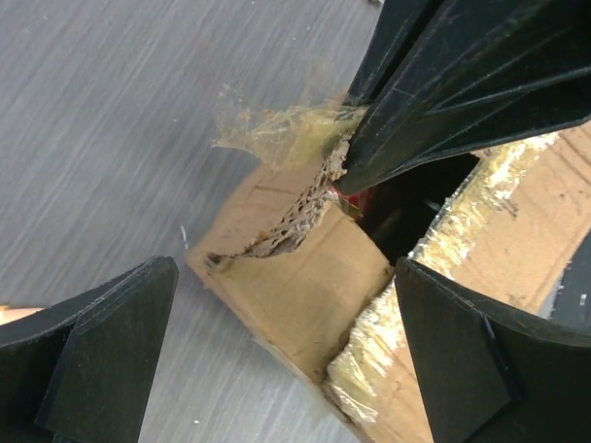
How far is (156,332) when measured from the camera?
12.9cm

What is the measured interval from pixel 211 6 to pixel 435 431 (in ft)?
1.37

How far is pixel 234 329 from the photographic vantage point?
34.3 cm

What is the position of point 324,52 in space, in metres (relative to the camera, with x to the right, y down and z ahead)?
(0.030, -0.180, 0.405)

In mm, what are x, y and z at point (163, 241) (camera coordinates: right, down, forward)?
(-119, 18, 343)

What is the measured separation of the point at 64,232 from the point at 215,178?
139mm

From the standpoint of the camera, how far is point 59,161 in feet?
1.10

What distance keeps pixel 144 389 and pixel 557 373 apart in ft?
0.36

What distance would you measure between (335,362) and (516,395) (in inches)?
4.42

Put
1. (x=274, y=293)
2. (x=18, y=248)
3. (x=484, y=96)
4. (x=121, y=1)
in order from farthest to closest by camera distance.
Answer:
(x=121, y=1) > (x=18, y=248) > (x=274, y=293) > (x=484, y=96)

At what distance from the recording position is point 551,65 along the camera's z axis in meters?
0.10

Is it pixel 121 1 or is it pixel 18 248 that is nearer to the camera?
pixel 18 248

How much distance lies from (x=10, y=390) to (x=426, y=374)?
4.21 inches

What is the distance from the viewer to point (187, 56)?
375 mm

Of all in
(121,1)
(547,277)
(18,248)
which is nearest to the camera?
(547,277)

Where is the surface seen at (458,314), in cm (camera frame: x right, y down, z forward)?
(4.1, 2.3, 9.6)

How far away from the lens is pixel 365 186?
0.412 feet

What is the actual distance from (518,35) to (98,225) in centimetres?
33.7

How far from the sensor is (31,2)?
35.4cm

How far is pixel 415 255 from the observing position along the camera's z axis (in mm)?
197

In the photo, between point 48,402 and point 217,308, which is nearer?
point 48,402

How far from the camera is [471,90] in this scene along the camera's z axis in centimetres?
10.1

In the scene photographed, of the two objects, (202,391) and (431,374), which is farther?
(202,391)
